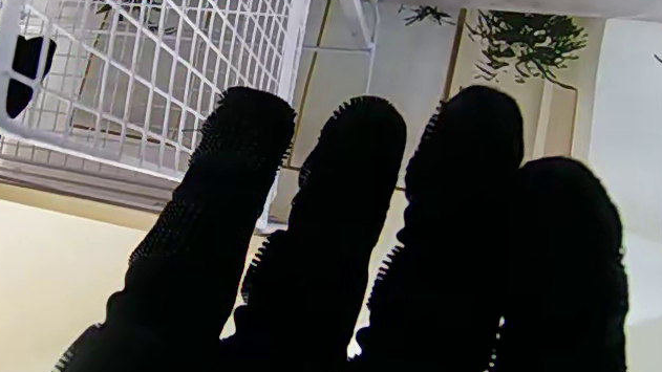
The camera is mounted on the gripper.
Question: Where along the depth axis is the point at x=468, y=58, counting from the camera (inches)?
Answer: 19.6

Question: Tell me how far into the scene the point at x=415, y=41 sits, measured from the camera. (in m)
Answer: 0.503

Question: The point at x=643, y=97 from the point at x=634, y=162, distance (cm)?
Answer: 5.4

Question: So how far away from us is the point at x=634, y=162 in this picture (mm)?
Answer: 476

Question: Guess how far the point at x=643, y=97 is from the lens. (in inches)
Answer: 19.3

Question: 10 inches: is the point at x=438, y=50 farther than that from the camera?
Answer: yes

